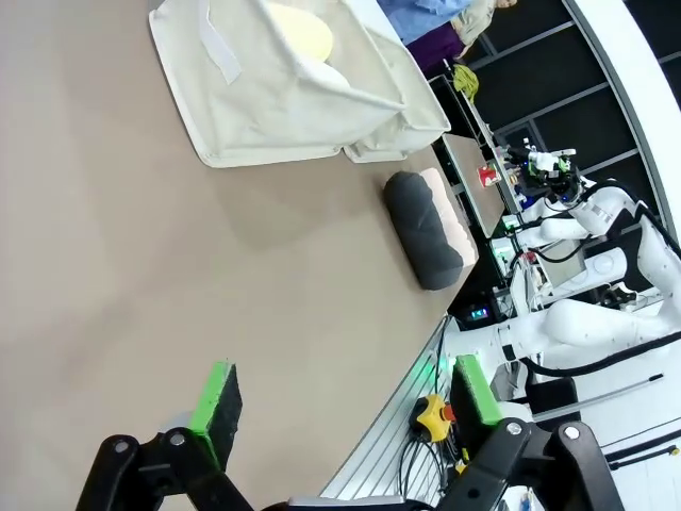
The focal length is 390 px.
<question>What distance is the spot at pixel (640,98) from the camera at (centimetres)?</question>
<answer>About 295.0cm from the camera.</answer>
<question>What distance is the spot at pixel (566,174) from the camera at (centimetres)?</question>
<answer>About 94.9cm from the camera.</answer>
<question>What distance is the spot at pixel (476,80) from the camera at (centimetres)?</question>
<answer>About 375.9cm from the camera.</answer>
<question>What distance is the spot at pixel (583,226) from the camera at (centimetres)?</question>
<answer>About 99.4cm from the camera.</answer>
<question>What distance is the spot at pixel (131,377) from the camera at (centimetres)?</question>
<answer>About 22.6cm from the camera.</answer>
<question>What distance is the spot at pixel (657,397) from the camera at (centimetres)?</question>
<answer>About 247.6cm from the camera.</answer>
